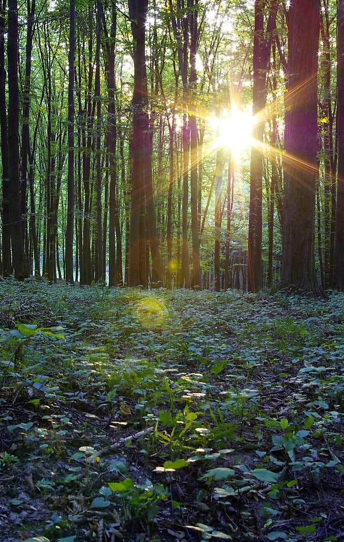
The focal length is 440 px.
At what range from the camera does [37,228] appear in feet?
113

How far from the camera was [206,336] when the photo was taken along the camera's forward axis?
6131 mm

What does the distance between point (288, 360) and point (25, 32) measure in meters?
25.8

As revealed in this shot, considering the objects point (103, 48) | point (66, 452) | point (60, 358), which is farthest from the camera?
point (103, 48)

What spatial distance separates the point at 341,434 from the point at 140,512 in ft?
5.69

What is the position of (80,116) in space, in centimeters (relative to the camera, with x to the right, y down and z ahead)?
(-325, -550, 1555)

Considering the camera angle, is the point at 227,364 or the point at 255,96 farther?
the point at 255,96

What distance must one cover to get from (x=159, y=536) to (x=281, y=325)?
471cm

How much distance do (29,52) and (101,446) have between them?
1821 centimetres

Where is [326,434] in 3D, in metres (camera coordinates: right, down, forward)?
(1.15, 1.20, 3.32)

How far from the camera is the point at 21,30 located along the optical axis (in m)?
20.3

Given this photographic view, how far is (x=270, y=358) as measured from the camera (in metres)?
5.24

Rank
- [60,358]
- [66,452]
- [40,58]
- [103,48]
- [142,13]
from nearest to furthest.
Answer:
[66,452]
[60,358]
[142,13]
[103,48]
[40,58]

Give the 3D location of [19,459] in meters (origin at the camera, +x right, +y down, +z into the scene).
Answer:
(-0.88, 1.08, 2.68)

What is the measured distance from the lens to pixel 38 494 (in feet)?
8.00

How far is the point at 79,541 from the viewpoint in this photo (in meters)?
2.16

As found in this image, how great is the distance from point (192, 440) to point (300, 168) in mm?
7688

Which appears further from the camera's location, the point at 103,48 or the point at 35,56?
the point at 35,56

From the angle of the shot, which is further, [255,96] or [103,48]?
[103,48]

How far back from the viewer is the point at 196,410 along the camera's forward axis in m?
3.52

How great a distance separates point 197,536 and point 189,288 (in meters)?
17.9

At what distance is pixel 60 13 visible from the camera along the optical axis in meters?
18.0

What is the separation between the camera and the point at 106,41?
1601 cm
